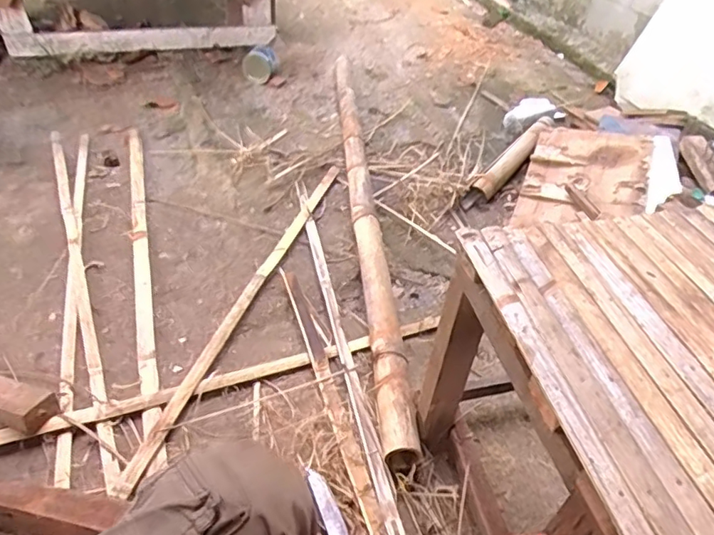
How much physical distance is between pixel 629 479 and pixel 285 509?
0.986ft

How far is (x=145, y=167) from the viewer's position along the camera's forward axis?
155.7cm

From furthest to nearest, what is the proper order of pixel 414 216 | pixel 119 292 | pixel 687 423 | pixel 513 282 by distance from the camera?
pixel 414 216
pixel 119 292
pixel 513 282
pixel 687 423

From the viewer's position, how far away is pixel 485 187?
1.504 metres

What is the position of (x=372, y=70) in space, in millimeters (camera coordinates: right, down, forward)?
(64, -787, 2163)

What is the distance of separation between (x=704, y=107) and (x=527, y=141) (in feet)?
2.158

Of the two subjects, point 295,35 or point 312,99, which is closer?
point 312,99

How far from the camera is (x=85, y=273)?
4.063 ft

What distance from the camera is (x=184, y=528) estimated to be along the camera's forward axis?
338mm

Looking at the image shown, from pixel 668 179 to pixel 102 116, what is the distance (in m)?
1.794

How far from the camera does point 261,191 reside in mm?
1482

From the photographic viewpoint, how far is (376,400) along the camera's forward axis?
37.38 inches

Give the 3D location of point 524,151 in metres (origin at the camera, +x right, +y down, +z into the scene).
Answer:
(0.514, -0.355, 1.646)

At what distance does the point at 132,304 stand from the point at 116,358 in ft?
0.445

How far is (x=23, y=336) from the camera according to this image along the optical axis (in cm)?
109.2

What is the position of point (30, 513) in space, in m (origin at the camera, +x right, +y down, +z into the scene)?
(-0.410, 0.310, 0.694)

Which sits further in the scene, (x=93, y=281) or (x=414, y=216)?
(x=414, y=216)

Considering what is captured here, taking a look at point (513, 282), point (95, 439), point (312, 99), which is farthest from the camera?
point (312, 99)

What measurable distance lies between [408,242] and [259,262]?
1.257ft

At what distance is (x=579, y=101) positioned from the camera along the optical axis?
2049 millimetres

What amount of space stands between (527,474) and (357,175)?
86.9 centimetres

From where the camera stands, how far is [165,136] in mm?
1711

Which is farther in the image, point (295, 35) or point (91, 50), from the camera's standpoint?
point (295, 35)
